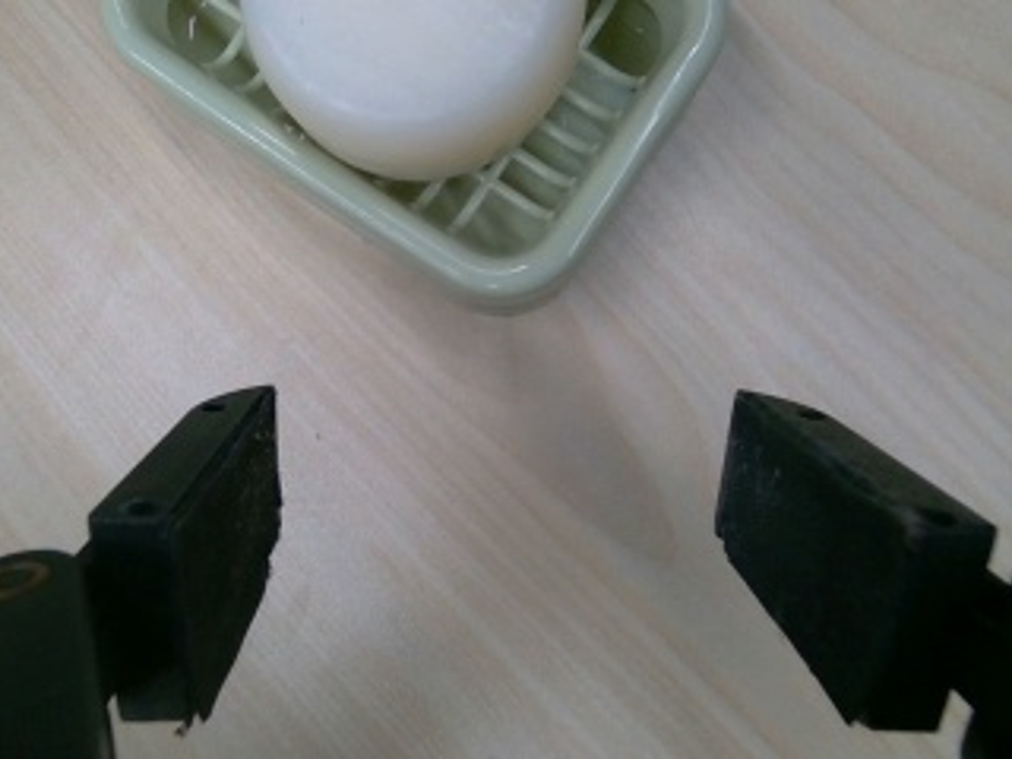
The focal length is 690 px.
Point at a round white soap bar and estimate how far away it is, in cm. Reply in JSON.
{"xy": [412, 74], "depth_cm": 12.0}
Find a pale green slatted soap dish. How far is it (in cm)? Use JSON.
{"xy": [504, 251], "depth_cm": 15.5}
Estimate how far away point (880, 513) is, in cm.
6.9
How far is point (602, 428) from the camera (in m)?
0.171
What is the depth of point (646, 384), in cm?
16.9
